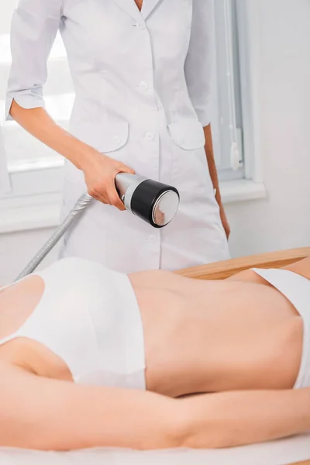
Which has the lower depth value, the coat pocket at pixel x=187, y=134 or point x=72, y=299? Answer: The closer one is point x=72, y=299.
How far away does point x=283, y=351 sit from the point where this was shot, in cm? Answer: Point x=283, y=351 sits about 181.4 cm away.
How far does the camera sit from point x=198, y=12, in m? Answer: Roughly 2.329 m from the viewpoint.
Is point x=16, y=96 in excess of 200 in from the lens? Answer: Nope.
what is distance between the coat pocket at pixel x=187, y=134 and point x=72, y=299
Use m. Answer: Estimated: 0.690 m.
